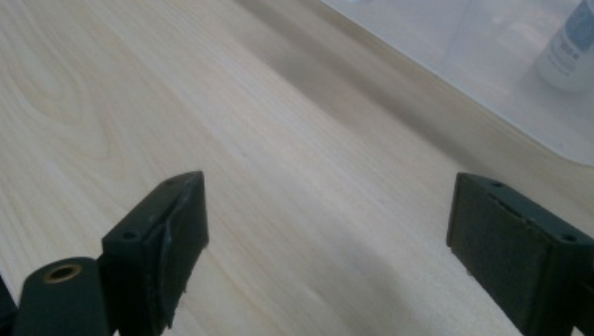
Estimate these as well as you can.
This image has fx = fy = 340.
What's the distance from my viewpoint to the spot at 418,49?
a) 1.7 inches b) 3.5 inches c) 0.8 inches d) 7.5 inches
d)
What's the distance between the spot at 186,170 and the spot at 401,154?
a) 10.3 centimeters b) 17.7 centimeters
a)
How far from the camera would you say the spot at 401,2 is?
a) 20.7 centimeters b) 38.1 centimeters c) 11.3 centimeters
a)
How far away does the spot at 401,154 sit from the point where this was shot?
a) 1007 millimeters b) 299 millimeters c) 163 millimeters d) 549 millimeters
c)
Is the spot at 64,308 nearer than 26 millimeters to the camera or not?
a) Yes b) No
b)
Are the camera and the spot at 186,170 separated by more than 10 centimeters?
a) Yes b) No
a)
